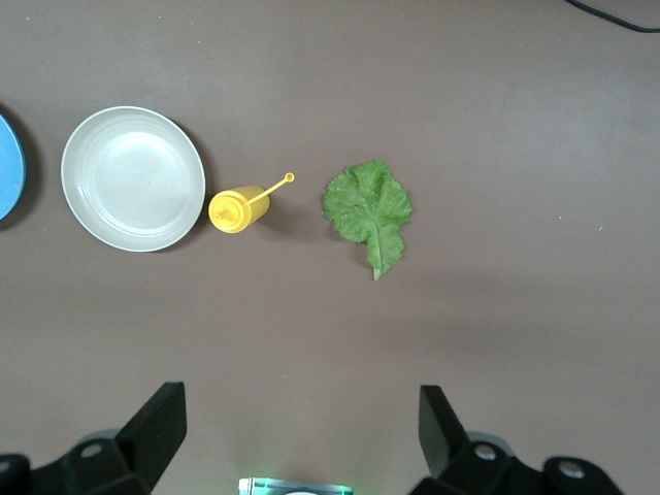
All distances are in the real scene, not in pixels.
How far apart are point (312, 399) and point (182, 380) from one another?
213 millimetres

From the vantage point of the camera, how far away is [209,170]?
22.39 inches

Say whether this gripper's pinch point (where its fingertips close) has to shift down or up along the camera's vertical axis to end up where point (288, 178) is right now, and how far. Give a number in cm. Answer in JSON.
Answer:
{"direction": "up", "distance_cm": 13.7}

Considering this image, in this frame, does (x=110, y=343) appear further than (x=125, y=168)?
Yes

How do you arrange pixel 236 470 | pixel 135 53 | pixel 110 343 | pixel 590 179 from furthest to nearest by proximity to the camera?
pixel 236 470 → pixel 110 343 → pixel 590 179 → pixel 135 53

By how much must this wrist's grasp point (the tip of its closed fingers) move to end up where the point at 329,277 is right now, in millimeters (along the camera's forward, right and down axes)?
(440, 6, -16)

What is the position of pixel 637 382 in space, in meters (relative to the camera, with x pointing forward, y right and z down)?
(0.643, 0.496, 0.216)

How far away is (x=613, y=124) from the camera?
558 millimetres

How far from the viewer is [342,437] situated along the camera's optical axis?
0.66 metres

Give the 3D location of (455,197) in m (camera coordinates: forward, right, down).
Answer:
(0.579, 0.178, -0.075)

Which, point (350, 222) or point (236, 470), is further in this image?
point (236, 470)

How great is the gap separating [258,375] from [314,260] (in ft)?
0.69

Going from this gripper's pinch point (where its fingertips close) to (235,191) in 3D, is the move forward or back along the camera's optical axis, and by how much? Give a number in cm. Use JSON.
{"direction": "forward", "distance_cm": 28.1}

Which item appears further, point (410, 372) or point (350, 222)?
point (410, 372)

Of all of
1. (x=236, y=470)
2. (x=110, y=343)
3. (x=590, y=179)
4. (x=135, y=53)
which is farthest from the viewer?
(x=236, y=470)

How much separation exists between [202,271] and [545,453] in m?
0.64

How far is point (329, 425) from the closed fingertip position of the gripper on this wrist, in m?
0.54

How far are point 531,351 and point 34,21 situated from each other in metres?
0.86

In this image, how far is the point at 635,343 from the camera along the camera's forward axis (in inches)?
24.76

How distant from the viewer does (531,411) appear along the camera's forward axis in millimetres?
654

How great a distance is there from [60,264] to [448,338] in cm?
60.4

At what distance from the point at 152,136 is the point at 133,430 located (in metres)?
0.52

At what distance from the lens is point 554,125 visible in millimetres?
558

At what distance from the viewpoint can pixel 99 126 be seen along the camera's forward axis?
53.9 cm

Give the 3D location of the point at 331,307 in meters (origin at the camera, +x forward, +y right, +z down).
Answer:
(0.613, -0.002, 0.090)

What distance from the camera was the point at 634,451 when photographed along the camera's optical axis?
670mm

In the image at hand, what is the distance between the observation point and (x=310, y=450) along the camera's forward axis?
667 millimetres
